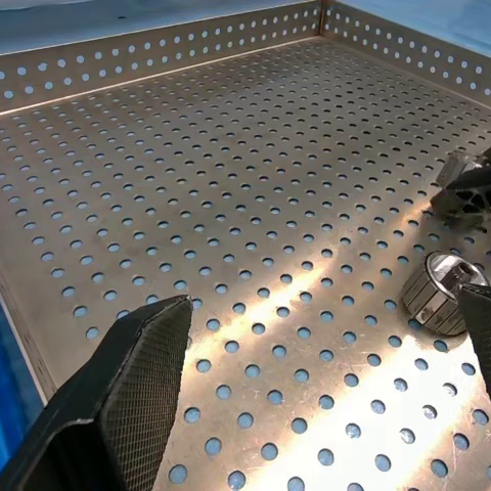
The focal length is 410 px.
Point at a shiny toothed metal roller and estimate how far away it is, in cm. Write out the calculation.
Pixel: (430, 291)
Edges: (425, 325), (460, 257)
Size in the image = sqrt((460 - 425)**2 + (325 - 257)**2) = 76 px
Actual size ~ 3.7 cm
Depth = focal length * actual size / size in the image = 410 * 3.7 / 76 = 20.0 cm
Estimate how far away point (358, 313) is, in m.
0.20
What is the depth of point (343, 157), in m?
0.29
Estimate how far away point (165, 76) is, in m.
0.36
